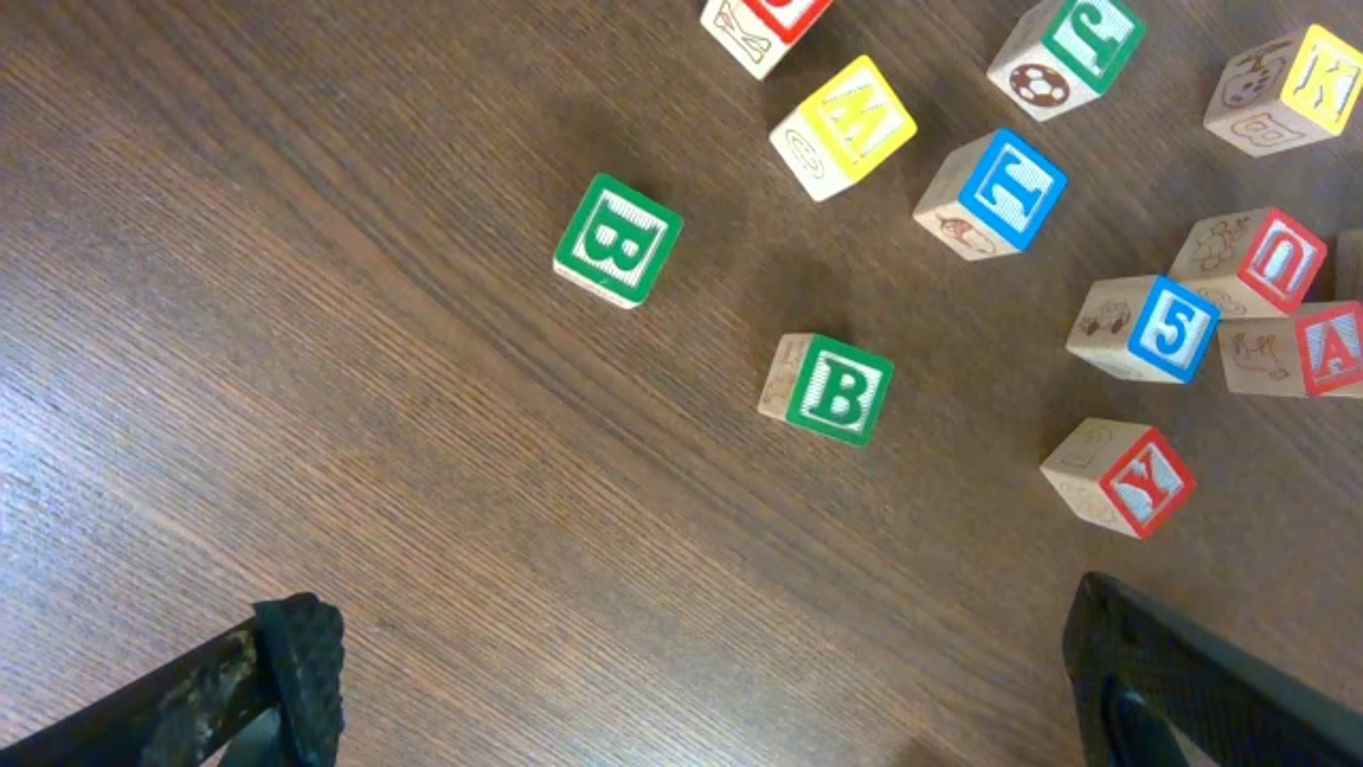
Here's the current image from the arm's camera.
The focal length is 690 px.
What's the grasp width for the blue-lettered cube at <995, 190>? ~39 mm
Let's figure out how wide the block at <848, 126> is. ~39 mm
Report the point-to-point distance between the yellow-faced cube at <1289, 86> and the block at <848, 126>. ~167 mm
